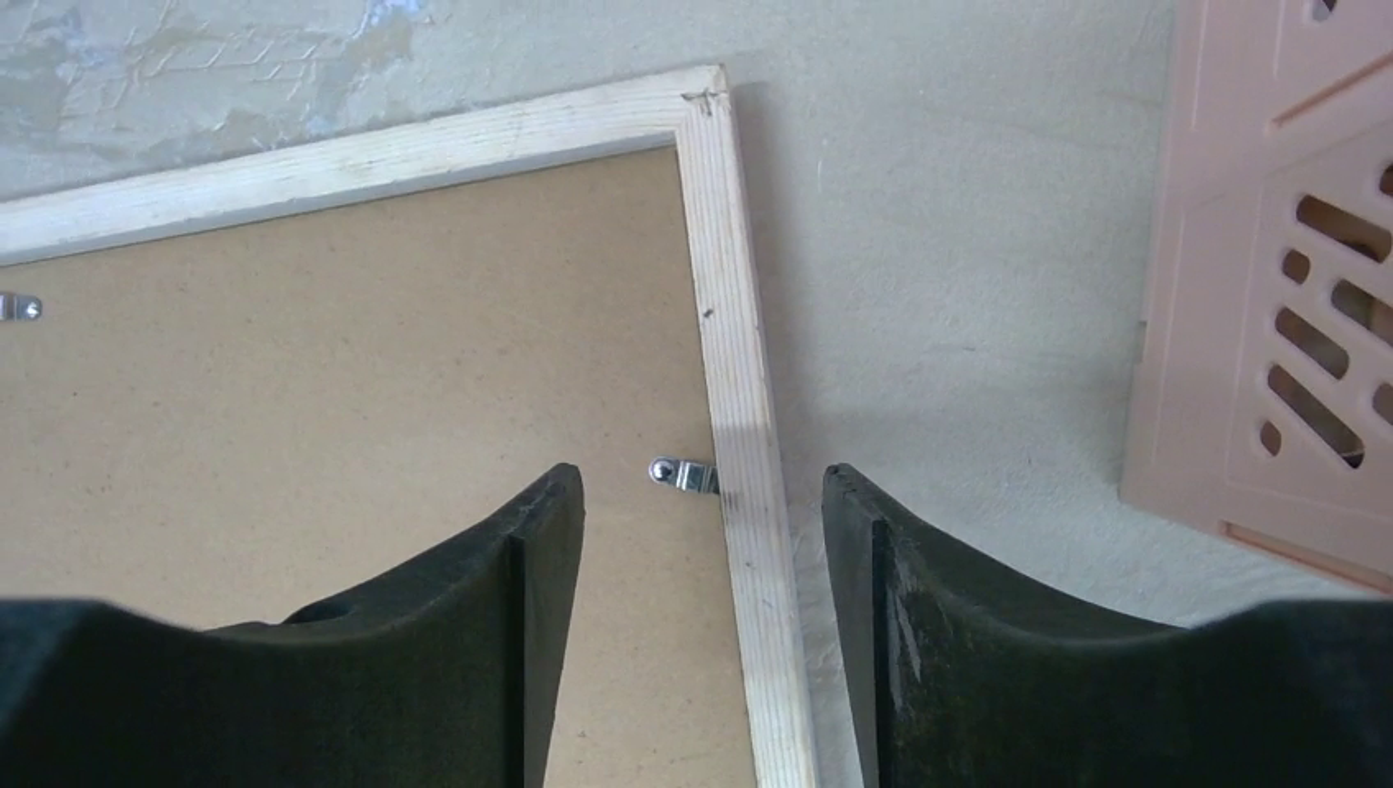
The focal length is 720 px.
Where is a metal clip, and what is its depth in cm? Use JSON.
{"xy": [682, 475], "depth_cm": 20.1}
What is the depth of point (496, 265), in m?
0.21
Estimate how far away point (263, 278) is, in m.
0.22
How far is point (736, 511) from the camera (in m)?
0.20
